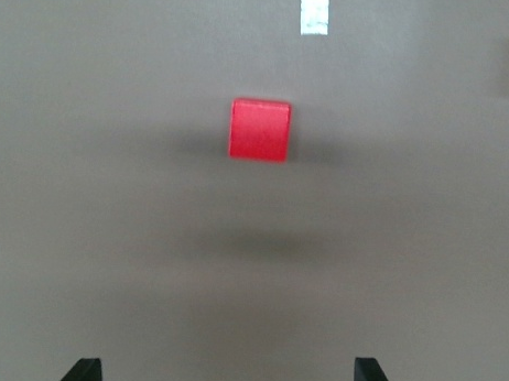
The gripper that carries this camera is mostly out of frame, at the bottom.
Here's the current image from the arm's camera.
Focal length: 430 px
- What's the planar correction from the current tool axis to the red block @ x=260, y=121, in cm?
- It's 1.4cm to the right and 11.5cm up in the gripper's frame.
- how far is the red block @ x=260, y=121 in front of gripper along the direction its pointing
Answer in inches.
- 7.9in ahead.
